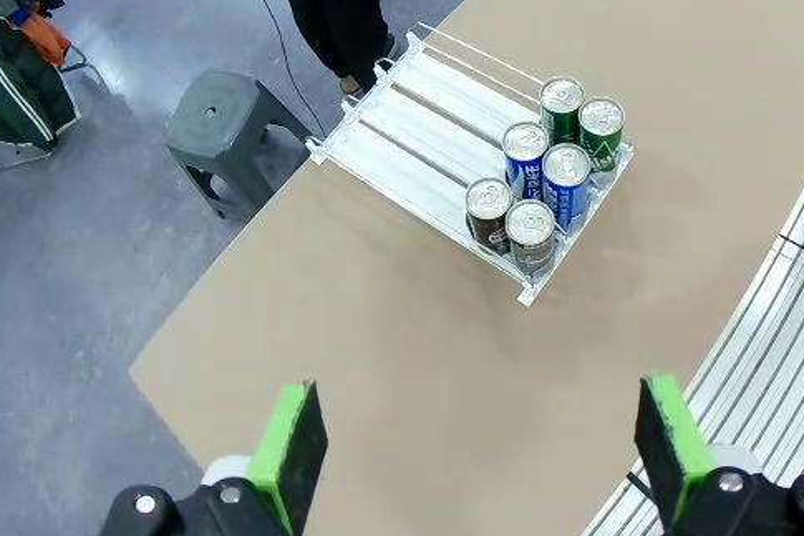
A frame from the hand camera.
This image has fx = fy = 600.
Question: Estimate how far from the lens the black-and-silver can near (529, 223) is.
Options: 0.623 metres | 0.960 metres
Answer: 0.623 metres

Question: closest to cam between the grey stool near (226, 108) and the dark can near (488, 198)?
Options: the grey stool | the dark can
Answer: the dark can

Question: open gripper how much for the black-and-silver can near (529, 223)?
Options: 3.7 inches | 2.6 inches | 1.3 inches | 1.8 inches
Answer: 1.8 inches

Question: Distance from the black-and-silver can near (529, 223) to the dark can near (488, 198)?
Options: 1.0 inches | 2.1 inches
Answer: 2.1 inches

